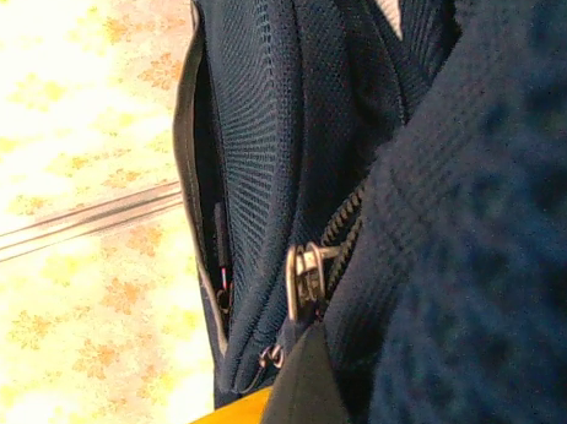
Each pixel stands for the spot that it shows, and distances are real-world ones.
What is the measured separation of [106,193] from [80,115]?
197mm

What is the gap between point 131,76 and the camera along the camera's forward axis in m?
0.52

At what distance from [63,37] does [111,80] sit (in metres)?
0.07

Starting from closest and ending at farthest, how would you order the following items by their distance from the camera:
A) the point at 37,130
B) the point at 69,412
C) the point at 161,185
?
the point at 37,130 → the point at 69,412 → the point at 161,185

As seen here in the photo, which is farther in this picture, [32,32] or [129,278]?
[129,278]

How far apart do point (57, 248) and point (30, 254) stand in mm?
35

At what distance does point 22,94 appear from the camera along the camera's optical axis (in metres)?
0.48

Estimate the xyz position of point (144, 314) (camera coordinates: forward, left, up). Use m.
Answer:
(0.721, 0.204, -0.152)

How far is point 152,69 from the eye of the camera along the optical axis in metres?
0.52

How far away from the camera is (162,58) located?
1.675 ft

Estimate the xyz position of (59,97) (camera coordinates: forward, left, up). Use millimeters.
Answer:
(502, 221, 114)

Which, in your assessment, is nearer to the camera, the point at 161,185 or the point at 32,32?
the point at 32,32

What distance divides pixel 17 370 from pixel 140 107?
391 mm

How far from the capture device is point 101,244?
2.451ft

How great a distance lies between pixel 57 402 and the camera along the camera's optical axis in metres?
0.65

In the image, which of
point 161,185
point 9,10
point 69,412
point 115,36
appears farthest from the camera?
point 161,185

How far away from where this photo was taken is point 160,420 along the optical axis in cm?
67.0

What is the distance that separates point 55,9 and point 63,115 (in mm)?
143

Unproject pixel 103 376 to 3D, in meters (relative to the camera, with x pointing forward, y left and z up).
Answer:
(0.677, 0.248, -0.229)

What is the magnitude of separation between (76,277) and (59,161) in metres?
0.20

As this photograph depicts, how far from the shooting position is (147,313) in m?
0.72

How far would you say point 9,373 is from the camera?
0.66 m

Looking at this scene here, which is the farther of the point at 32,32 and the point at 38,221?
the point at 38,221
